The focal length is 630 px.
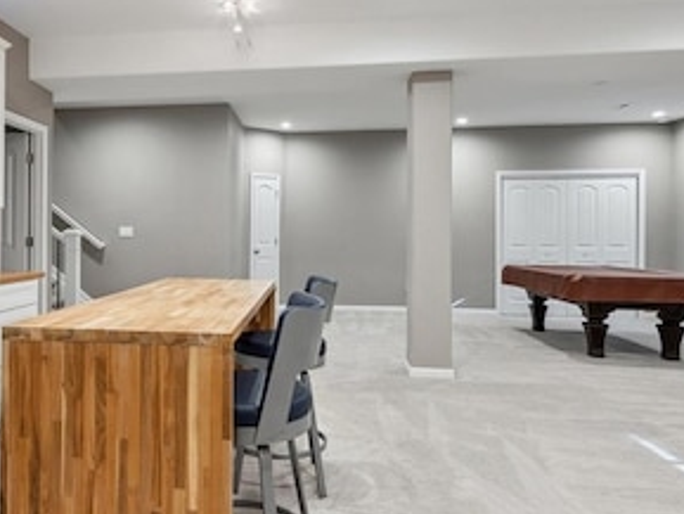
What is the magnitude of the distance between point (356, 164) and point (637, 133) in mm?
3722

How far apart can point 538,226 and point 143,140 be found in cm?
560

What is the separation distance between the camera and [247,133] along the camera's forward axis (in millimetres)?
8340

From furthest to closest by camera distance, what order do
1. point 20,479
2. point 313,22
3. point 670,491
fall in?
1. point 313,22
2. point 670,491
3. point 20,479

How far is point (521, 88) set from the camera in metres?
6.55

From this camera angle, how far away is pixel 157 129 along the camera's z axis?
667 centimetres

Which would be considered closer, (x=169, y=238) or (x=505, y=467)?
(x=505, y=467)

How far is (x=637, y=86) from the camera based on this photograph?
272 inches

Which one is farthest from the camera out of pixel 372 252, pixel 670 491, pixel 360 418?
pixel 372 252

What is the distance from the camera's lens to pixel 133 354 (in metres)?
1.53

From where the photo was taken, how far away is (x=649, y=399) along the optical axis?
16.4ft

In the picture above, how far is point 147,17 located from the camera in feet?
14.3

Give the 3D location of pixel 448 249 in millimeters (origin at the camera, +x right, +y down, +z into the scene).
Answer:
(792, -72, 5410)

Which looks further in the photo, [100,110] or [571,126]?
[571,126]

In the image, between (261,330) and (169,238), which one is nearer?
(261,330)

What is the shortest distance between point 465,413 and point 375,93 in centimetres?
319

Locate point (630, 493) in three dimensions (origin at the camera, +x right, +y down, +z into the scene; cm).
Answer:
(120, 102, 315)

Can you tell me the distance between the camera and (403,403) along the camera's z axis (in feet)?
14.6

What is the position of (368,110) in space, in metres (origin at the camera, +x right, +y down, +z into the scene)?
(0.23, -1.70, 7.36)

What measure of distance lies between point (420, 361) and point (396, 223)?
12.9 feet

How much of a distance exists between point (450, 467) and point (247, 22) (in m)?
3.30

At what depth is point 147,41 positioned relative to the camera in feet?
15.4

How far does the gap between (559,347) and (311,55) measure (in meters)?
4.06
